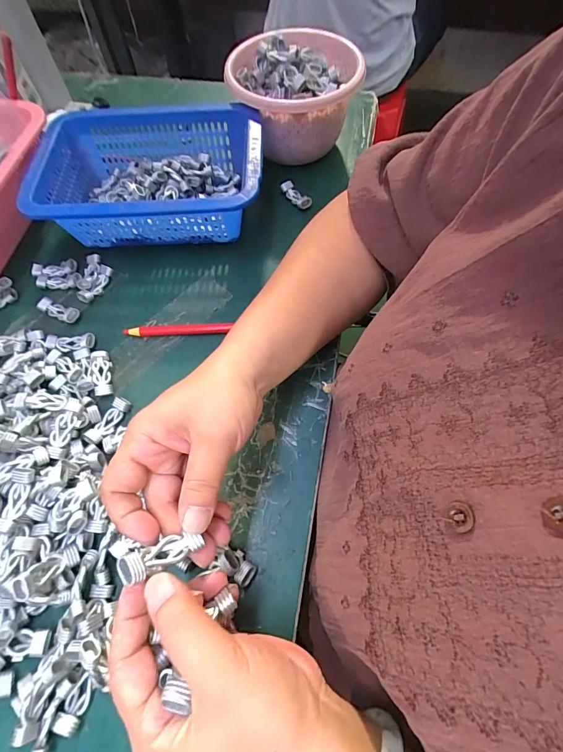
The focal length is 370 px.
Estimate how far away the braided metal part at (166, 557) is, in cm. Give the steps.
Endpoints: (117, 570), (205, 544)
Physical span ≈ 4.8 cm
Span in the image = √((205 - 117)² + (570 - 544)²) = 92 px
Distance from the camera = focal length × physical span / span in the image = 370 × 4.8 / 92 = 19.3 cm
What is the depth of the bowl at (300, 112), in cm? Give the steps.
Endpoints: (223, 76), (365, 76)
Physical span ≈ 16.4 cm
Span in the image = 365 - 223 = 142 px
Distance from the camera = focal length × physical span / span in the image = 370 × 16.4 / 142 = 42.7 cm
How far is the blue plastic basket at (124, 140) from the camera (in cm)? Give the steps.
Endpoints: (21, 183), (262, 179)
Physical span ≈ 25.4 cm
Span in the image = √((262 - 21)² + (183 - 179)²) = 241 px
Distance from the camera = focal length × physical span / span in the image = 370 × 25.4 / 241 = 39.0 cm
